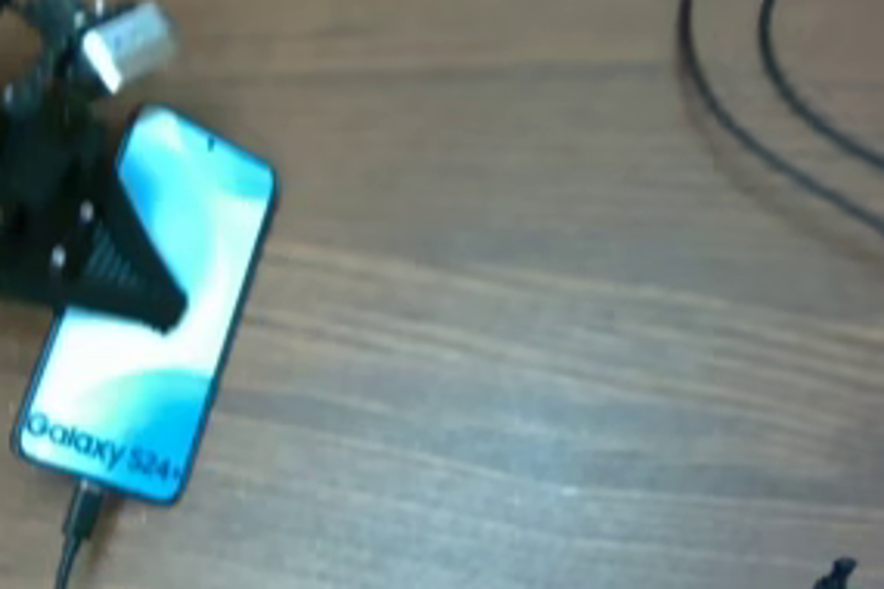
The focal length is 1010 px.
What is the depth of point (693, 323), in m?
0.426
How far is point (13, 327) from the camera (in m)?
0.462
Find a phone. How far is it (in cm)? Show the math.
Pixel: (125, 379)
Endpoints: (92, 479), (214, 134)
Apparent size = sqrt((214 - 92)**2 + (479 - 134)**2) = 366 px
Physical size ~ 16.0 cm
Depth = focal length * physical size / apparent size = 1010 * 16.0 / 366 = 44.2 cm
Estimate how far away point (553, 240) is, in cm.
44.8
